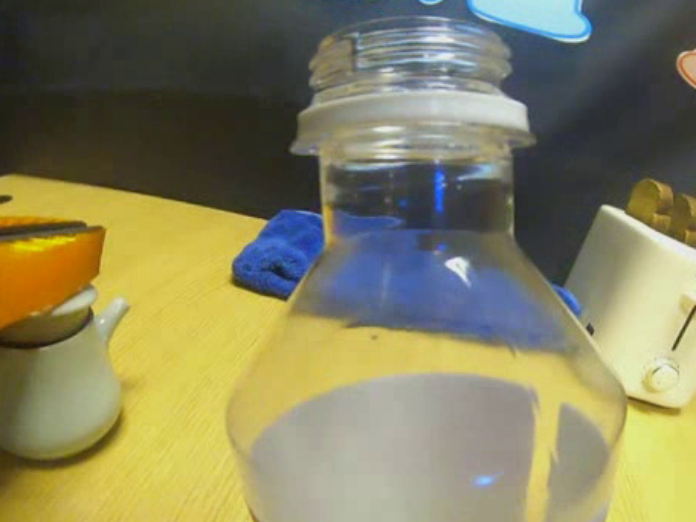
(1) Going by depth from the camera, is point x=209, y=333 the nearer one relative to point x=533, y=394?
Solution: no
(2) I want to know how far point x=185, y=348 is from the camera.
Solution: 0.312 metres
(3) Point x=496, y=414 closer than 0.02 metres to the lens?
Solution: no
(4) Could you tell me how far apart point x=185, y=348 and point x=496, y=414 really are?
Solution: 0.290 metres
